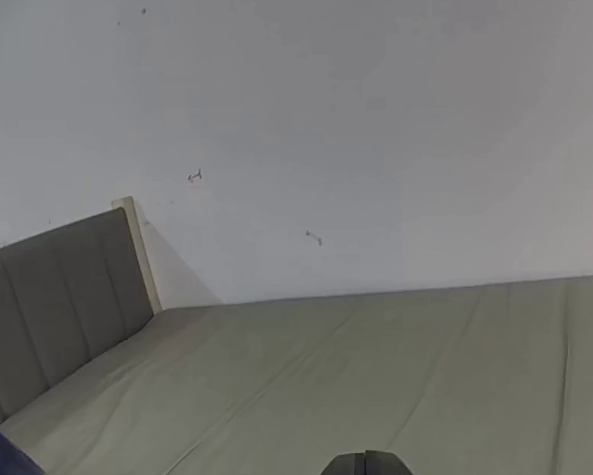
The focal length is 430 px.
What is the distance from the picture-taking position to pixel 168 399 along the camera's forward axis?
2.534 ft

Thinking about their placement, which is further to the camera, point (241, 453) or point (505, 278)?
point (505, 278)

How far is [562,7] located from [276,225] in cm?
94.0

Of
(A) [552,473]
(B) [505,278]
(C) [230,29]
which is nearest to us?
(A) [552,473]

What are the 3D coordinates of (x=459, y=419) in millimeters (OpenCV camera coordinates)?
(221, 251, 533)

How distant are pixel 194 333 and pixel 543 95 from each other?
1.064 meters

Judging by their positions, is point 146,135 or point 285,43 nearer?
point 285,43

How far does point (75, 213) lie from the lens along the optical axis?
4.819 feet

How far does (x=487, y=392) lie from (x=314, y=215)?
694 millimetres

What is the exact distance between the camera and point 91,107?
1337 mm

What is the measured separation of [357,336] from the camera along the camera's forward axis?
88.1 centimetres

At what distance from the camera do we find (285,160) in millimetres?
1152

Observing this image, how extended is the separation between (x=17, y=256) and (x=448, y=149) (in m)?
1.076

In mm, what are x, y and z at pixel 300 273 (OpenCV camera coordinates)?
(10, 99, 1214)

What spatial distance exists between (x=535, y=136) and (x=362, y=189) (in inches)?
17.86

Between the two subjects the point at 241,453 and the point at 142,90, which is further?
the point at 142,90

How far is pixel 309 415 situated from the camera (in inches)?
24.95

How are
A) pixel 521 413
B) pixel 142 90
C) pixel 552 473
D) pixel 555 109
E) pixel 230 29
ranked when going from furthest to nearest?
pixel 142 90
pixel 230 29
pixel 555 109
pixel 521 413
pixel 552 473

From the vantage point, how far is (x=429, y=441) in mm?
507

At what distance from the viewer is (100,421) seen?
0.730 meters

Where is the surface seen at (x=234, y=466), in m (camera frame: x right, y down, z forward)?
(-0.094, 0.313, 0.544)

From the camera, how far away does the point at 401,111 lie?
1.019 meters

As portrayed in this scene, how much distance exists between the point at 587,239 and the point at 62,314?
1355 millimetres
